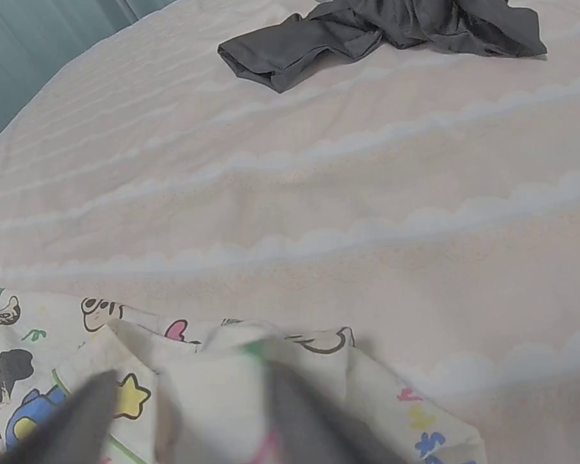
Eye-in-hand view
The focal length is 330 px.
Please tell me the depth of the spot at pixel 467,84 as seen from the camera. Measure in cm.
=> 22.8 centimeters
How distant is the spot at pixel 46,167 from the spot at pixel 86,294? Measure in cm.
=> 32.3 centimeters
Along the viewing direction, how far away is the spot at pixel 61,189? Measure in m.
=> 0.336 meters
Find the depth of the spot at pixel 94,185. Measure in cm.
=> 31.1 centimeters
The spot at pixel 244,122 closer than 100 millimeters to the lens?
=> Nope
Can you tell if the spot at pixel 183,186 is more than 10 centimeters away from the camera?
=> Yep
